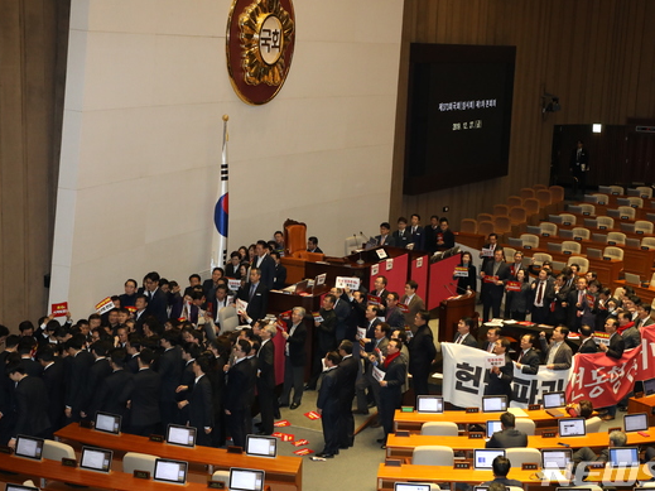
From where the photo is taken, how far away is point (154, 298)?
47.0 feet

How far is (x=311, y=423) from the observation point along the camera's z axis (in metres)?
13.3

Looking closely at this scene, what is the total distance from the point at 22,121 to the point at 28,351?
413 centimetres

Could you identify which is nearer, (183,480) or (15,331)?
(183,480)

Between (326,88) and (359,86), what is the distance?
114 cm

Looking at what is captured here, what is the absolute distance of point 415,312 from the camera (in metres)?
15.3

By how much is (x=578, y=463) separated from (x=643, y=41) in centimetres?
2064

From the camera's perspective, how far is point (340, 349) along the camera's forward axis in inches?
472

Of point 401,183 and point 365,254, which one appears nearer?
point 365,254

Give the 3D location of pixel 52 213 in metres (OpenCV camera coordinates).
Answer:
(-4.08, -0.47, 14.44)

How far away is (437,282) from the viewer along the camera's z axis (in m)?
18.1

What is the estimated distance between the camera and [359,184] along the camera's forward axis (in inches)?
818

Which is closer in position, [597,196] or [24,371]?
[24,371]

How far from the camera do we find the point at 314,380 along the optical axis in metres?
14.6

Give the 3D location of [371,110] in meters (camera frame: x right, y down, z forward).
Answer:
(0.94, -2.88, 20.77)

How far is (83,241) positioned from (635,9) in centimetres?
1961

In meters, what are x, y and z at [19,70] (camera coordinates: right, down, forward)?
(-4.31, -2.45, 13.60)

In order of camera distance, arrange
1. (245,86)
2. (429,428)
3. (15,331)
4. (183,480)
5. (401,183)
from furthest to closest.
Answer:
1. (401,183)
2. (245,86)
3. (15,331)
4. (429,428)
5. (183,480)

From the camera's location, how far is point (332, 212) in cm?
2015

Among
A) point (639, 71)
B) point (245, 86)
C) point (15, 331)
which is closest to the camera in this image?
point (15, 331)

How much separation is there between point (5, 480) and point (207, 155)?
8.18 meters

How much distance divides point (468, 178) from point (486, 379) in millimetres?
11460

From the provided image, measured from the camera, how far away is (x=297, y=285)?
15.4 metres
